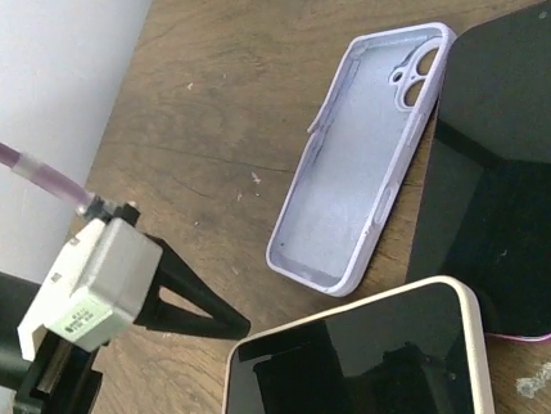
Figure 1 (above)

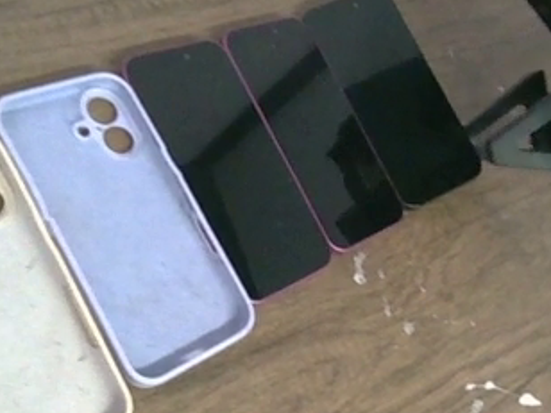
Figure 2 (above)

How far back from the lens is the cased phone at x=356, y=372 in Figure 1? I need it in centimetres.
Depth: 23.1 cm.
